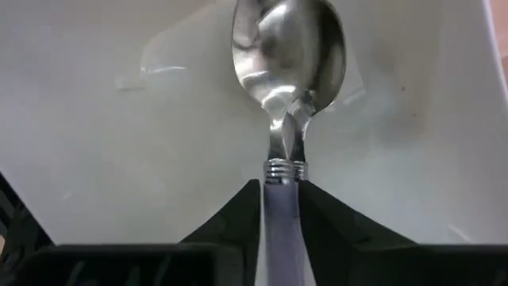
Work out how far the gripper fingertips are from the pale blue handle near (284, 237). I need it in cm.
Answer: roughly 2.1 centimetres
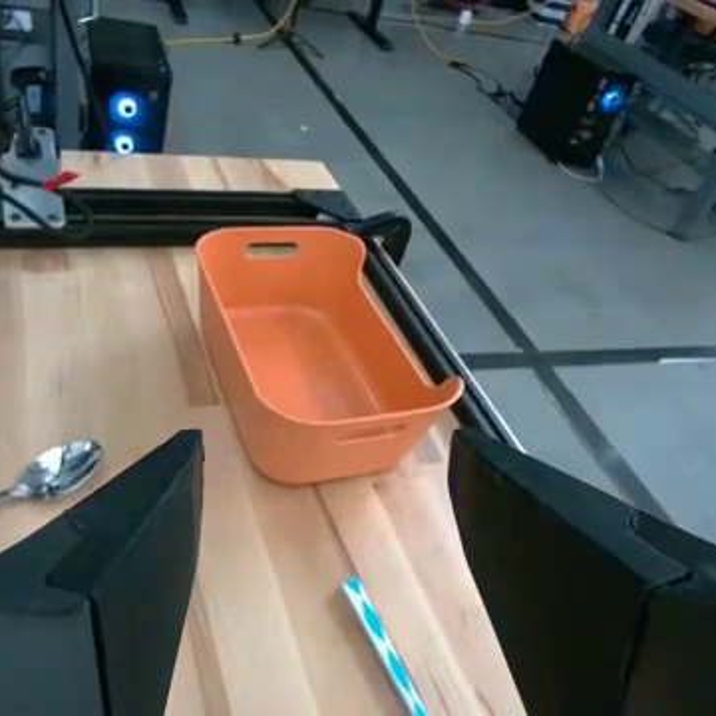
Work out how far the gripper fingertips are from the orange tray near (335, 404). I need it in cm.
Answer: roughly 39.0 centimetres
